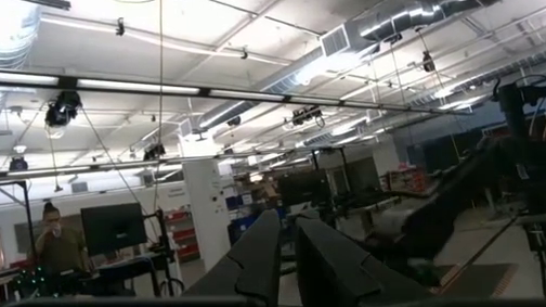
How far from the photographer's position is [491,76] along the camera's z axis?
190.14 inches

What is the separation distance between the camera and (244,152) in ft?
16.68

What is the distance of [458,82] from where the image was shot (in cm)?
490.8

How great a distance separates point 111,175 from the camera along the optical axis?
15.583 ft

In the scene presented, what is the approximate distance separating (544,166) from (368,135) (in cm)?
459.6

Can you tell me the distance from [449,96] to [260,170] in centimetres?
277.6

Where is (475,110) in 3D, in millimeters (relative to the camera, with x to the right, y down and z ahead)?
(2686, -574, 4814)

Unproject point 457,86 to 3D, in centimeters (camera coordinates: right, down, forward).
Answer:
(250.9, -91.1, 492.0)

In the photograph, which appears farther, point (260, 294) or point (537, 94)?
point (537, 94)

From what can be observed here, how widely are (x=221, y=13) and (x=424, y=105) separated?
3.27 m

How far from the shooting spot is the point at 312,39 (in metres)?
3.64

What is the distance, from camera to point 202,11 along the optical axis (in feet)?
9.14

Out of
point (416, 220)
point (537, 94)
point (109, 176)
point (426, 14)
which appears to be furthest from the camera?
point (109, 176)

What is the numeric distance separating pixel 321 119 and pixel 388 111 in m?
0.93

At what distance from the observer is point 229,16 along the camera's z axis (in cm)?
293.3

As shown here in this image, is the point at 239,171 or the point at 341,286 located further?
the point at 239,171

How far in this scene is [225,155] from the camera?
5064 millimetres

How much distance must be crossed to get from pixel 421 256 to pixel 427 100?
501.0cm

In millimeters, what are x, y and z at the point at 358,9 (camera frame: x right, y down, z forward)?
(778, -1325, 3305)

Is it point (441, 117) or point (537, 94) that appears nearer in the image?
point (537, 94)

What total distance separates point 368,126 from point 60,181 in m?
4.25

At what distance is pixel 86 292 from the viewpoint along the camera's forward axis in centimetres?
266.9

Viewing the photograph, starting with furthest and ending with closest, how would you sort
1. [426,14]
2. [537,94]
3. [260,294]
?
[426,14] → [537,94] → [260,294]
